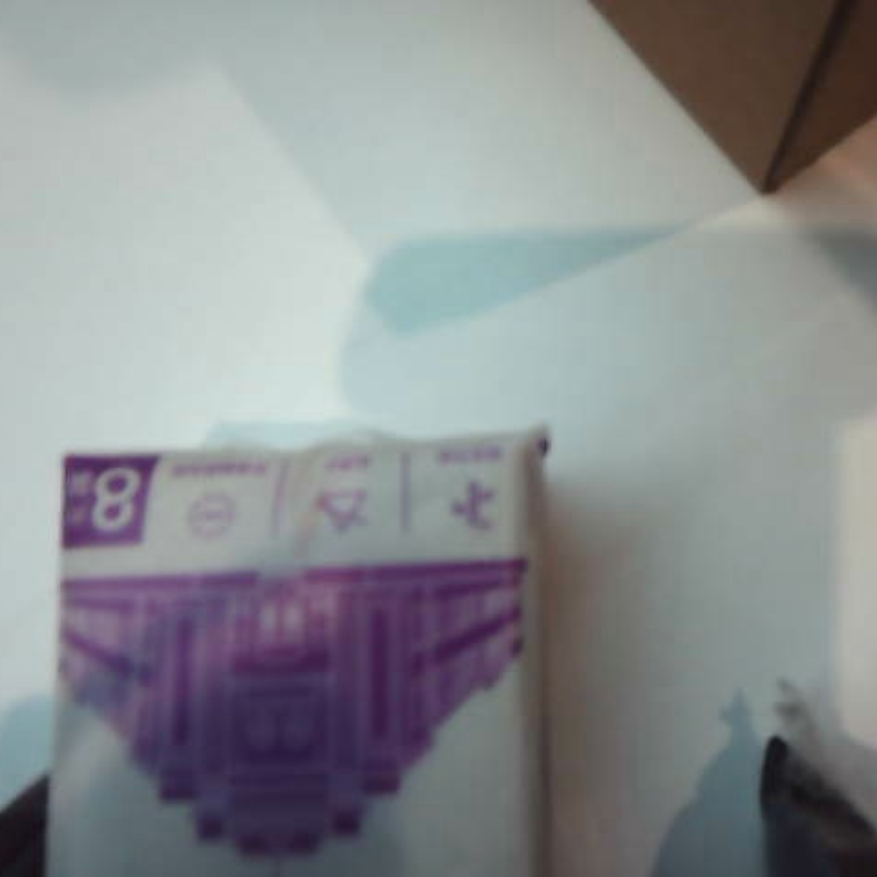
Query: Which vertical adjustment, up or down in the camera picture, aims the jaws straight at the pack?
Result: up
Query: With respect to the gripper, is the pack located on the left or on the right?
Result: left
Query: How far away from the viewer does the pack sit?
Result: 80mm
